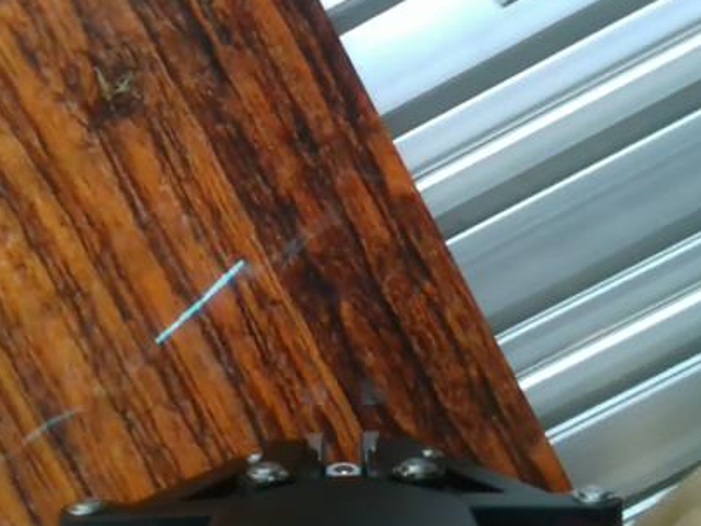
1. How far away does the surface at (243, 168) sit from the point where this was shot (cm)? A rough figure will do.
approx. 27 cm
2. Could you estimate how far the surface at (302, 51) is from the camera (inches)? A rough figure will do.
approx. 10 in
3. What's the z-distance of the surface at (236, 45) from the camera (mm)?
approx. 262 mm
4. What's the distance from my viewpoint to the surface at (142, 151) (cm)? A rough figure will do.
approx. 27 cm
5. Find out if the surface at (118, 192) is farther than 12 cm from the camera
yes
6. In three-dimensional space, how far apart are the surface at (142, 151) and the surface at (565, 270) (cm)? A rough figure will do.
approx. 15 cm
